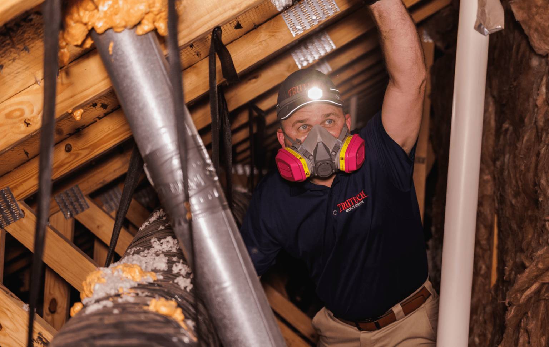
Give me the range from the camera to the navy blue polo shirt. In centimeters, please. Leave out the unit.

97.4

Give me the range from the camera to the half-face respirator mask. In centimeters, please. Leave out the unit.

90.8

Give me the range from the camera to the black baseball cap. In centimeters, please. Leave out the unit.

96.8

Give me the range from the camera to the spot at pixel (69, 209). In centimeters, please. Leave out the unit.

123.8

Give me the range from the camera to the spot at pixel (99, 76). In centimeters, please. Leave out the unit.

69.3

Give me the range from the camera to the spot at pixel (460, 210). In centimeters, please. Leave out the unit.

75.2

